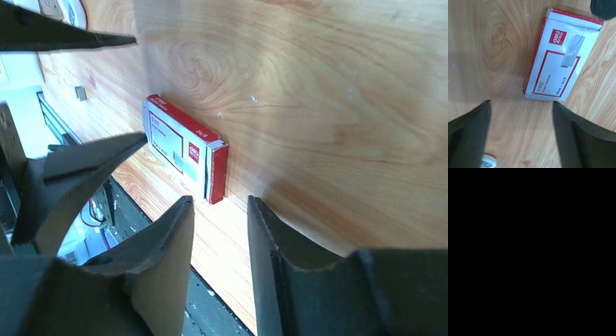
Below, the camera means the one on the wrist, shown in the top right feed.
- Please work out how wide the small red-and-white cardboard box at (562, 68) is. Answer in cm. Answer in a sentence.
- Width-wise, the small red-and-white cardboard box at (562, 68) comes in at 4.0 cm.
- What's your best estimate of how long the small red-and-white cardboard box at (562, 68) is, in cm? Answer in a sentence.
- Based on the photo, the length of the small red-and-white cardboard box at (562, 68) is estimated at 7.3 cm.
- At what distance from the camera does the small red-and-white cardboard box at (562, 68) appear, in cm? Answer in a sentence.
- Seen from the camera, the small red-and-white cardboard box at (562, 68) lies at a depth of 11.9 cm.
